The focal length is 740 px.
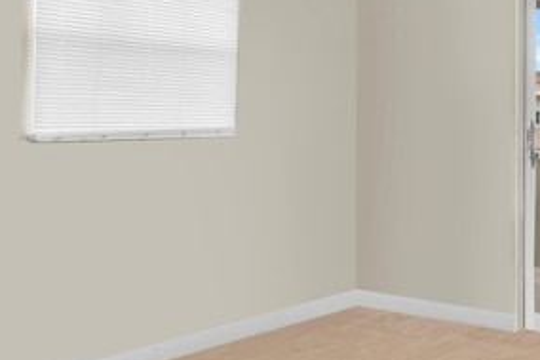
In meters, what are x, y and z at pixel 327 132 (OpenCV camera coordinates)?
(0.39, -0.33, 5.00)

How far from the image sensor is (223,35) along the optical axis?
13.8 feet

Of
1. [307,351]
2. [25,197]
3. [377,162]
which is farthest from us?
[377,162]

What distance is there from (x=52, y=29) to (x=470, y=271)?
2870mm

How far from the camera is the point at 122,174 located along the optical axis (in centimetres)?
383

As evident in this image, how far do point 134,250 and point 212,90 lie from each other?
38.5 inches

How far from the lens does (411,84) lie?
485 cm

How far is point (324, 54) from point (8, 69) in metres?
2.21

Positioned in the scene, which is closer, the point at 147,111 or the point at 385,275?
the point at 147,111

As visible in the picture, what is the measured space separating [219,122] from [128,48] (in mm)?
735

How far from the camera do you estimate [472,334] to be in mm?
4461

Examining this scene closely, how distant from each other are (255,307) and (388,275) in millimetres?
1045

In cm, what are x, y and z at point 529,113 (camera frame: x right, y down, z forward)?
(159, -41, 443)

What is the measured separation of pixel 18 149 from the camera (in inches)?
135

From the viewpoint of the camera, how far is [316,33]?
4.85 metres

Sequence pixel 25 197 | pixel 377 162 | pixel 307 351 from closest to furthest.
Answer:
1. pixel 25 197
2. pixel 307 351
3. pixel 377 162

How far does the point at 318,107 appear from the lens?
16.1 feet

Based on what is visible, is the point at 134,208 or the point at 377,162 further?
the point at 377,162

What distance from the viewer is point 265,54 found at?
14.8 ft

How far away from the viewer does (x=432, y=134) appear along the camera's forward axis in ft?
15.7

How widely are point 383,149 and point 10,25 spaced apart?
2627mm

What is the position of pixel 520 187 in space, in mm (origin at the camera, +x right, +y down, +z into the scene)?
(1521, 45, 4455)

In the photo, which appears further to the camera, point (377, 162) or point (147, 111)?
point (377, 162)
